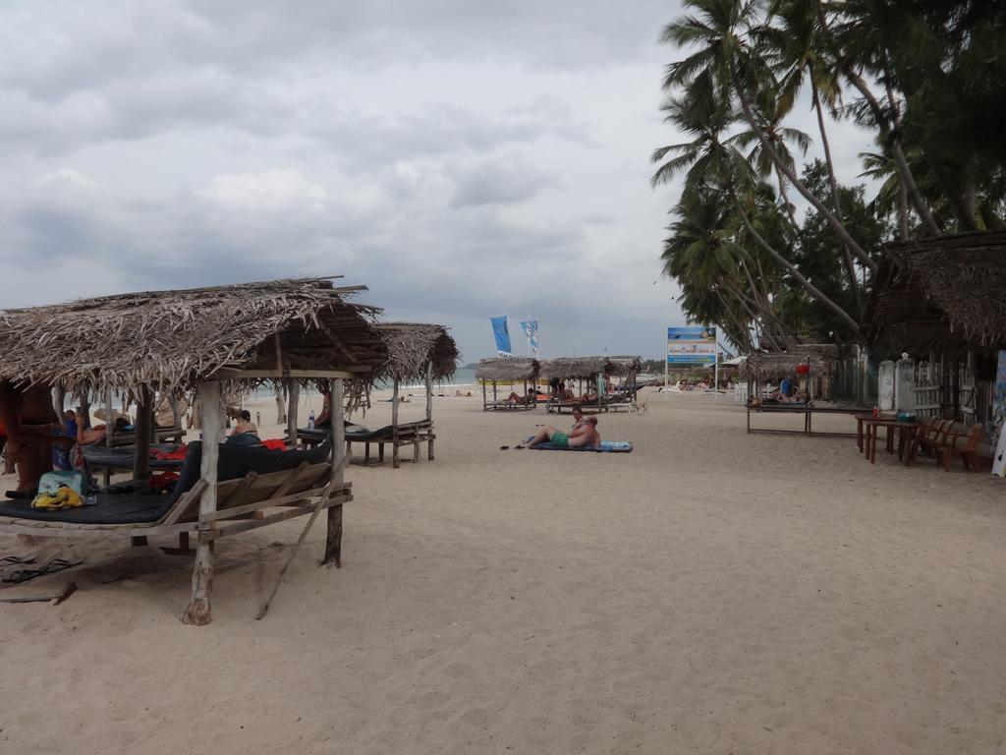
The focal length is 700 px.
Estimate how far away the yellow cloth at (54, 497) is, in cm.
439.1
